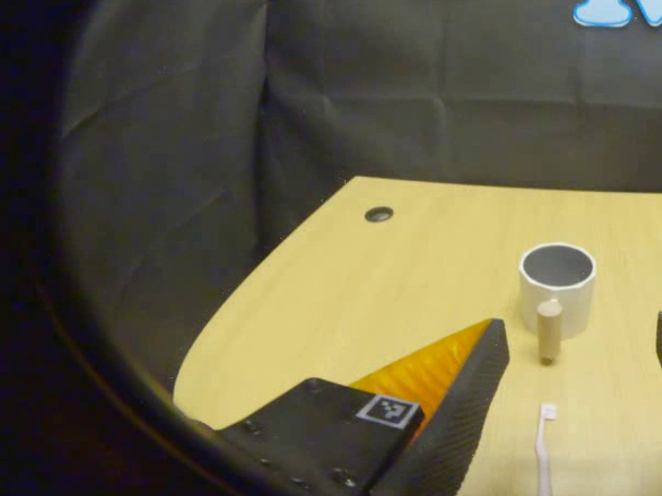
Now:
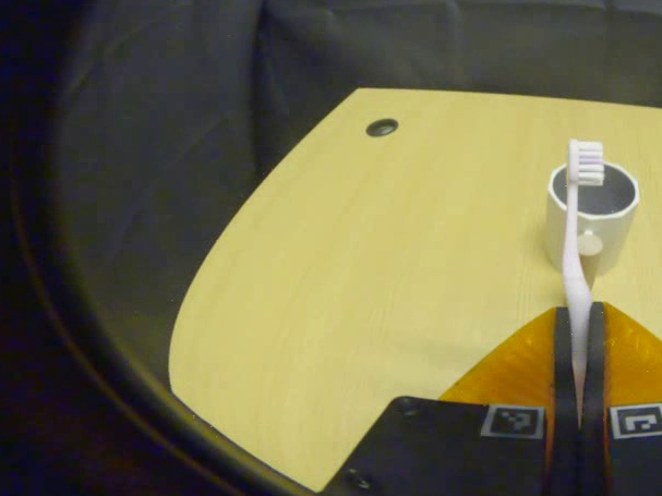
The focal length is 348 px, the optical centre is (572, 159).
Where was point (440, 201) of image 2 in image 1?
[419, 283]
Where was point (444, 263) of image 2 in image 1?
[417, 335]
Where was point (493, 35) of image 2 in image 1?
[474, 130]
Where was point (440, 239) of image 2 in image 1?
[415, 315]
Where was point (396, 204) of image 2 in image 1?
[383, 284]
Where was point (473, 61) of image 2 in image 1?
[459, 154]
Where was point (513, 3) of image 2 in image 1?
[489, 101]
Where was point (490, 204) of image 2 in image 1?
[460, 288]
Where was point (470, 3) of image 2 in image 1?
[452, 101]
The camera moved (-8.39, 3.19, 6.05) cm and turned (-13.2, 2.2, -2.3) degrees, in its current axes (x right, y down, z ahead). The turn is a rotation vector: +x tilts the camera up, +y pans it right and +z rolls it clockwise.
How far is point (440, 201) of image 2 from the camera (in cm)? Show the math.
Same point in image 1: (419, 283)
Lens distortion: too large to triangulate
Depth ≈ 42.2 cm
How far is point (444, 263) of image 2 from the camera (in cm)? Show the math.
Same point in image 1: (417, 335)
Lens distortion: too large to triangulate
Depth ≈ 33.9 cm
